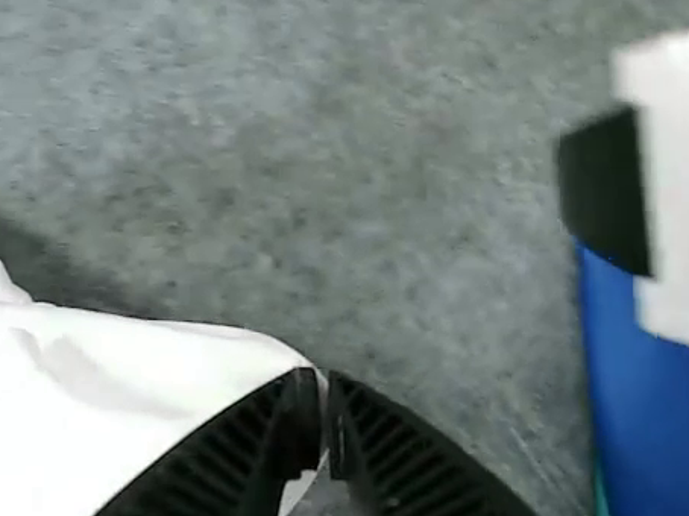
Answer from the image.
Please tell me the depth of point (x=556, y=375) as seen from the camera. 10.6 inches
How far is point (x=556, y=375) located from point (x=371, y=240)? 3.5 inches
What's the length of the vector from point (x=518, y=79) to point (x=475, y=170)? 1.8 inches
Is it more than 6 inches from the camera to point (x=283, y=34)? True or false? True
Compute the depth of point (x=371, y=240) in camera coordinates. 10.9 inches
